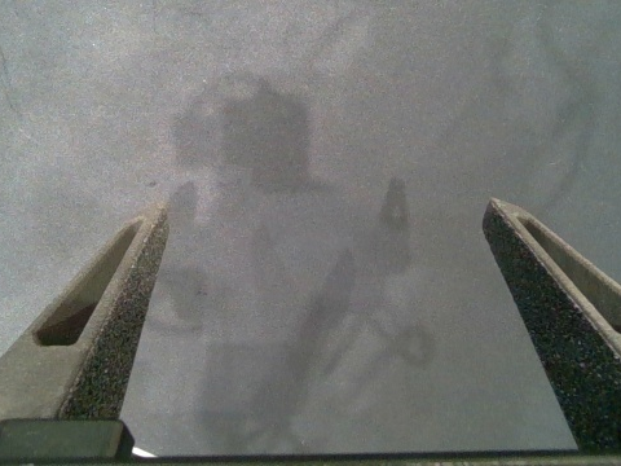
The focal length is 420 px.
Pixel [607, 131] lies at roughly 22 cm from the camera.
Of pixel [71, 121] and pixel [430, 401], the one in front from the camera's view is pixel [71, 121].
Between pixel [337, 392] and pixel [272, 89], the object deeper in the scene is pixel [337, 392].
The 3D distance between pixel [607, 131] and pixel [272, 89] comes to 17 cm.
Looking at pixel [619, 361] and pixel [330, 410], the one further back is pixel [330, 410].
